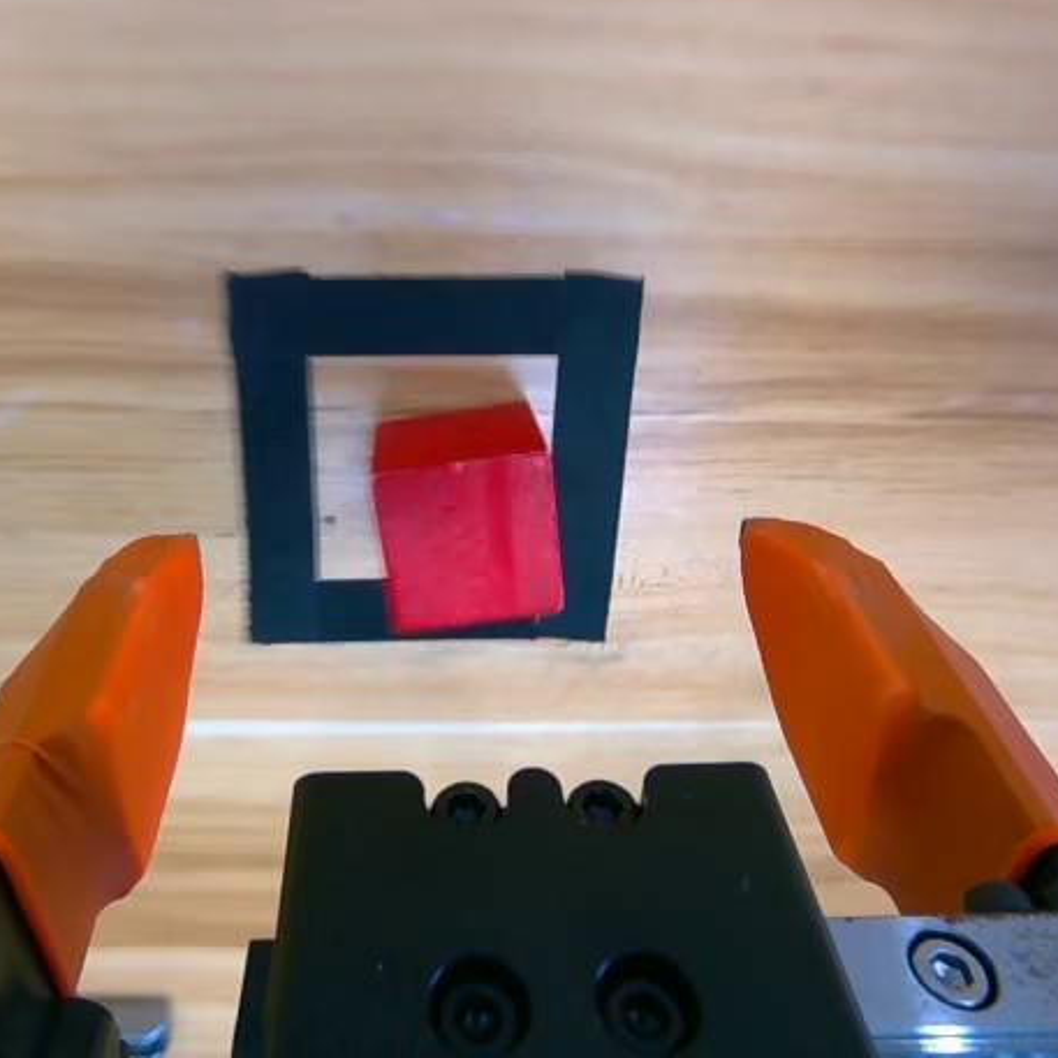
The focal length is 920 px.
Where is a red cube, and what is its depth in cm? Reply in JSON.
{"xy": [461, 480], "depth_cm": 19.9}
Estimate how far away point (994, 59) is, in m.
0.20
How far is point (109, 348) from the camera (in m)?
0.23
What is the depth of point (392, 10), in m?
0.20
